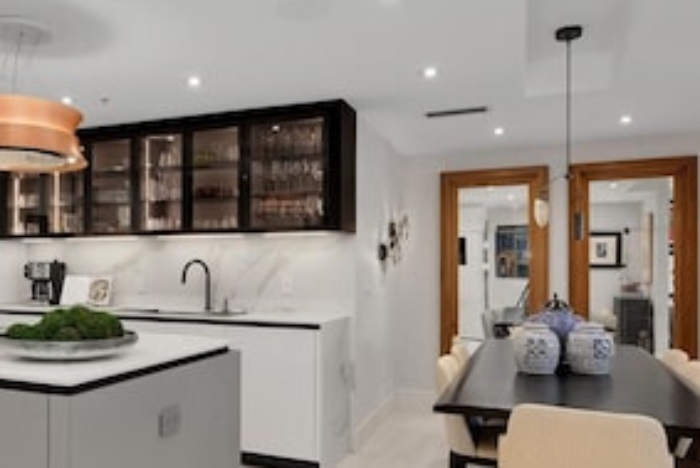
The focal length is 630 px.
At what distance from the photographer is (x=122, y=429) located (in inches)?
74.0

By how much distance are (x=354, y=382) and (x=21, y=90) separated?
10.1ft

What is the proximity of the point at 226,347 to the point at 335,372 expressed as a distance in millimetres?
1719

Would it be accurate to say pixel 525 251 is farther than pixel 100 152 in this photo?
Yes

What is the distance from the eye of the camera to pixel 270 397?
156 inches

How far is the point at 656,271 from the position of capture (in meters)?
6.28

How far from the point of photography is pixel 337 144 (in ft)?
14.4

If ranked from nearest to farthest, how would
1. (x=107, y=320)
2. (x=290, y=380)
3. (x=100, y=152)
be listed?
1. (x=107, y=320)
2. (x=290, y=380)
3. (x=100, y=152)

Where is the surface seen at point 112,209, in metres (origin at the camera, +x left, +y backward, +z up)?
(1.95, -4.87, 0.20)

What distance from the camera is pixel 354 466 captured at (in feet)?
13.5

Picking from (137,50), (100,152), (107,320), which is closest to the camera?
(107,320)

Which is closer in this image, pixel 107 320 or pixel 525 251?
pixel 107 320

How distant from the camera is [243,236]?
483 centimetres

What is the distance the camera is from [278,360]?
397 cm

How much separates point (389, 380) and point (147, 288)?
2470 millimetres

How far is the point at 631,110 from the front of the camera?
5240mm

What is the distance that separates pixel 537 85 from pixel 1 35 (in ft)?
11.4

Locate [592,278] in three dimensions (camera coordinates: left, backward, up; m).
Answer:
(-2.16, -6.36, -0.44)

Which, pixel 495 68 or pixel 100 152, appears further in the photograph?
pixel 100 152

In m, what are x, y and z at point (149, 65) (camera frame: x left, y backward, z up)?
(1.18, -3.54, 0.96)

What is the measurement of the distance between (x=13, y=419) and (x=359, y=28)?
2365 millimetres

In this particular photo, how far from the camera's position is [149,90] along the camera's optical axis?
4.00m

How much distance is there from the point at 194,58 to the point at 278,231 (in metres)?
1.42
